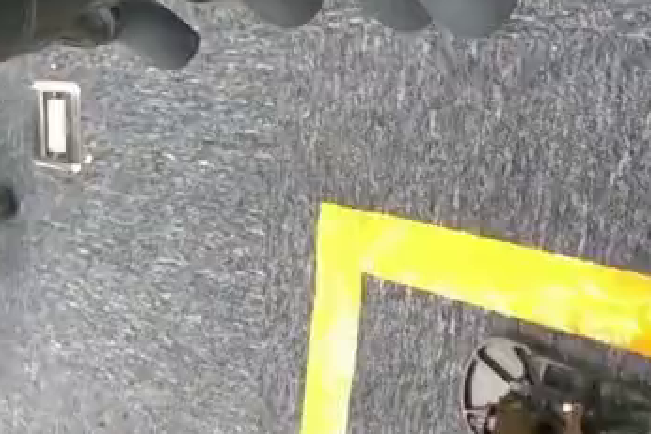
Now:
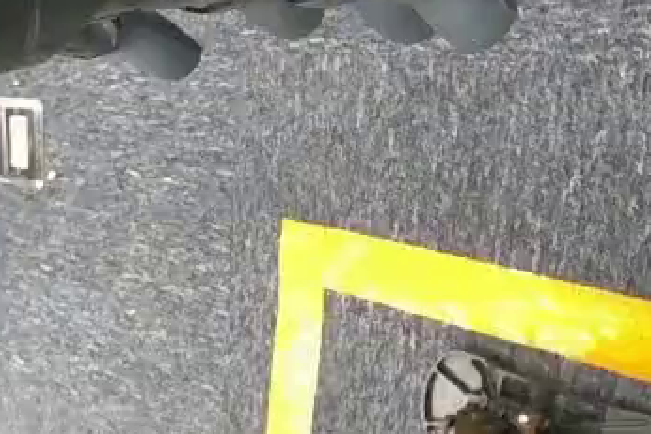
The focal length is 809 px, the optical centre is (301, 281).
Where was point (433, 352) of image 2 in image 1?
[473, 339]
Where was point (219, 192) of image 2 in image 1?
[255, 175]
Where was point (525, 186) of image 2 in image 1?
[572, 169]
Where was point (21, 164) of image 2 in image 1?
[59, 148]
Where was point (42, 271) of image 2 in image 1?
[79, 255]
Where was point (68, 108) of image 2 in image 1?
[106, 90]
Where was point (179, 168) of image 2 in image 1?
[216, 151]
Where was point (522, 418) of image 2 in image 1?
[565, 407]
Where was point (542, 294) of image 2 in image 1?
[588, 280]
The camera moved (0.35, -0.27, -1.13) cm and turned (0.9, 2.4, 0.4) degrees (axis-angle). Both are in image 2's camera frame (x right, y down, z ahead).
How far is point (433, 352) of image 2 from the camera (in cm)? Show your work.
Same point in image 1: (473, 339)
Lens distortion: small
Corrected for the turn = (473, 339) rotated by (-0.9, -2.4, -0.4) degrees = (439, 350)
Parallax in x = 439 − 433 = 6 px, too small to triangulate
Depth ≈ 77.2 cm
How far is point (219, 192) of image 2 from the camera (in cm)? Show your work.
Same point in image 1: (255, 175)
Lens distortion: small
Corrected for the turn = (255, 175) rotated by (-0.9, -2.4, -0.4) degrees = (220, 188)
Parallax in y = 188 − 192 = -4 px, too small to triangulate
Depth ≈ 91.0 cm
